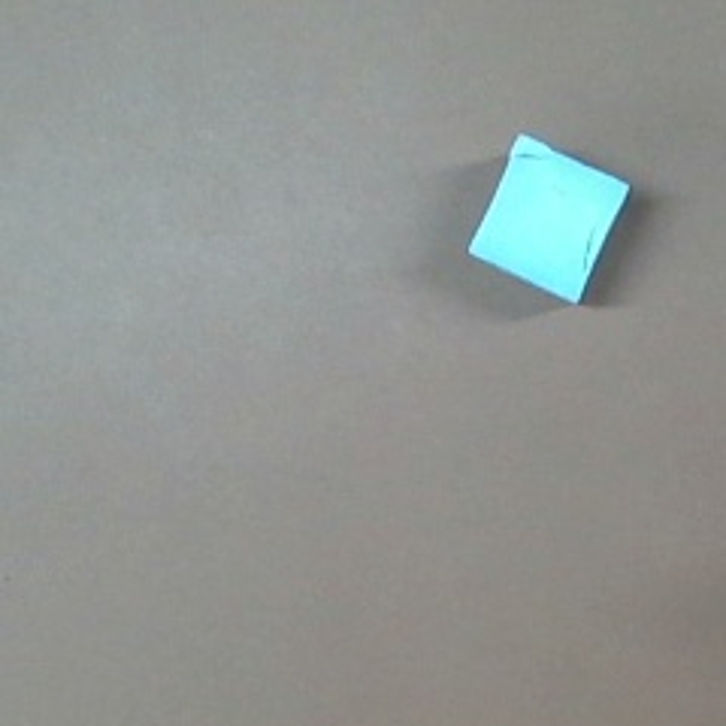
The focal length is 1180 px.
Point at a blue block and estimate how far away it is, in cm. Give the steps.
Position in the image: (555, 204)
Opposite edges: (524, 275), (574, 162)
Size in pixels = √((574 − 524)² + (275 − 162)²) = 124 px
Actual size ≈ 5.9 cm
Distance = focal length × actual size ÷ size in pixels = 1180 × 5.9 ÷ 124 = 56.1 cm
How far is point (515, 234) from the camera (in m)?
0.571
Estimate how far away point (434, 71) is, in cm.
61.2
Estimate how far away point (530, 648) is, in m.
0.672
